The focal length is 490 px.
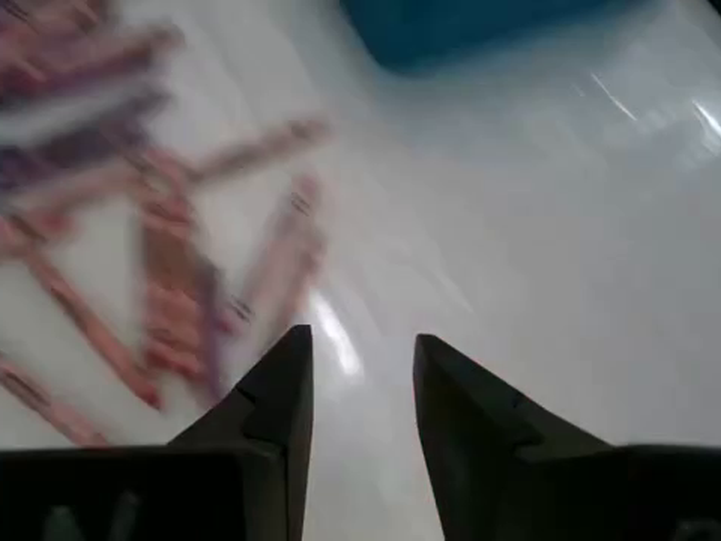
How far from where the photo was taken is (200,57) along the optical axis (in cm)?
27.6

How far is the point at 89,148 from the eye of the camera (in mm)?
237

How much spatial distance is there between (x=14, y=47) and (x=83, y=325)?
0.166 meters

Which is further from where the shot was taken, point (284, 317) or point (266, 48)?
point (266, 48)

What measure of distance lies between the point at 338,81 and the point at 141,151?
0.121 meters

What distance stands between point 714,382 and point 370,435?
18.9cm

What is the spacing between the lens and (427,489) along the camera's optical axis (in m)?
0.212

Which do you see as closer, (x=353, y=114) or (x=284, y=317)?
(x=284, y=317)

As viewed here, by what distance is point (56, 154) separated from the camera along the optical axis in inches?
9.08

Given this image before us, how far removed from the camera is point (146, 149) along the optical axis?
0.808 ft

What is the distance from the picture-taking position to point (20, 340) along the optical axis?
195 millimetres

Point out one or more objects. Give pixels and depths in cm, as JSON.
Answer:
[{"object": "crayons", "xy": [174, 268], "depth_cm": 22.6}]

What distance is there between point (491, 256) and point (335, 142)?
0.108 meters

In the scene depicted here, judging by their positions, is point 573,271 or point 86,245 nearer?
point 86,245

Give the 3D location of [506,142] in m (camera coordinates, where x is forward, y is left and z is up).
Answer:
(0.300, -0.087, 0.077)

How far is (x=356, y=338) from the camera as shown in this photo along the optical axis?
0.234 metres

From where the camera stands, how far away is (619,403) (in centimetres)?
25.1

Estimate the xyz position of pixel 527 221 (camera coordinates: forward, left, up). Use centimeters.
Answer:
(28.6, -9.5, 2.8)
